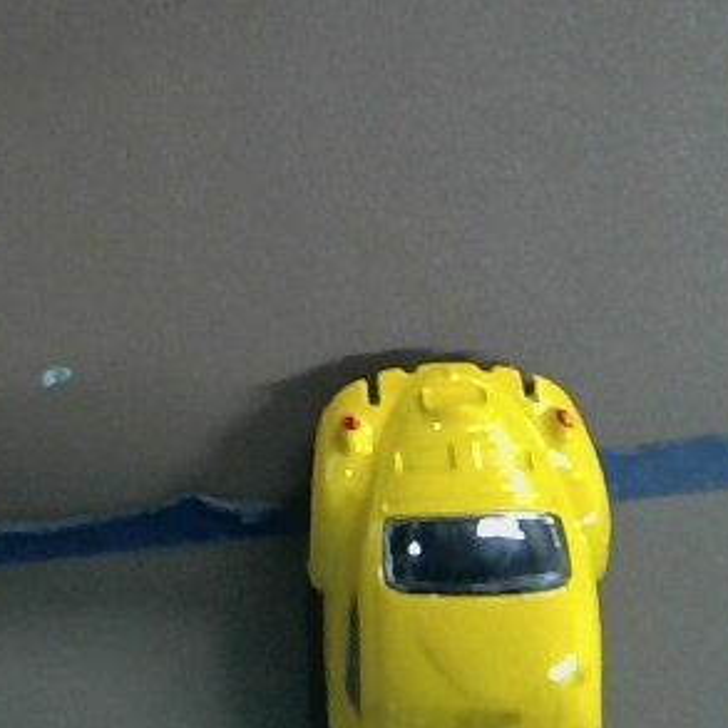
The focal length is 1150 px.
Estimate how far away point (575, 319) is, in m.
0.19
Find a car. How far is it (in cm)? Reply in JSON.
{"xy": [458, 550], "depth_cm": 16.2}
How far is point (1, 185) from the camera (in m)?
0.19
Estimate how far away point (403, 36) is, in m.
0.18
